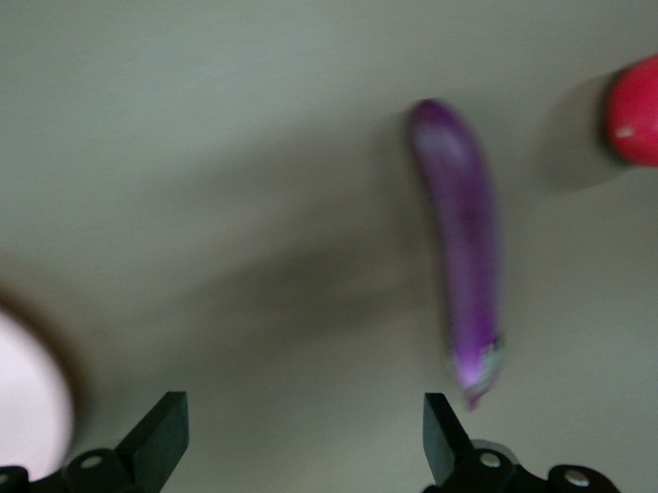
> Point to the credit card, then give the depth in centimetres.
No credit card in this image
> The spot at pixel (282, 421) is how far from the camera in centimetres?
33.2
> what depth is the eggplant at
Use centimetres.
26.6
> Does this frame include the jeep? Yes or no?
No
